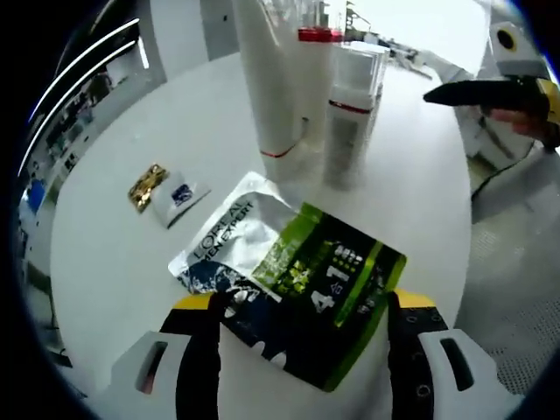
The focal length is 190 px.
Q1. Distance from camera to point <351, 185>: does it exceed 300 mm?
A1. No.

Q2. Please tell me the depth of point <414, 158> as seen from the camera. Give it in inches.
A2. Roughly 7.4 in.

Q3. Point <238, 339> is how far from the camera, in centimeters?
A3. Roughly 10.1 cm.

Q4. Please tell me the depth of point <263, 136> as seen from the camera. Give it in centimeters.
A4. Roughly 12.9 cm.

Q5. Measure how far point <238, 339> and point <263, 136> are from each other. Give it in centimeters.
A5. Roughly 14.7 cm.

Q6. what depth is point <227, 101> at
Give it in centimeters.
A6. Roughly 28.3 cm.

